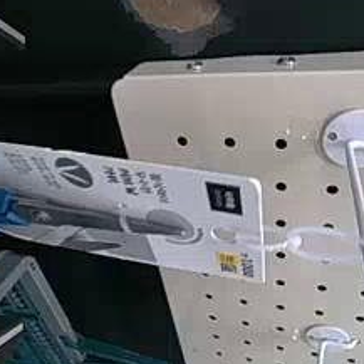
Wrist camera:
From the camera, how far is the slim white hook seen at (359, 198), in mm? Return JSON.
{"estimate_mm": 145}
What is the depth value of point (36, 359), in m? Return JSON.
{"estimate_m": 0.450}
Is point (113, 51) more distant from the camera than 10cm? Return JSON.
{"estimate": true}
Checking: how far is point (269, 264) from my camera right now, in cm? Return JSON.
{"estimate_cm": 25.6}
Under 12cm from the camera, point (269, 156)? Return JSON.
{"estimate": false}
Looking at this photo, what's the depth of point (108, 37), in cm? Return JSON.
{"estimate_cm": 22.9}
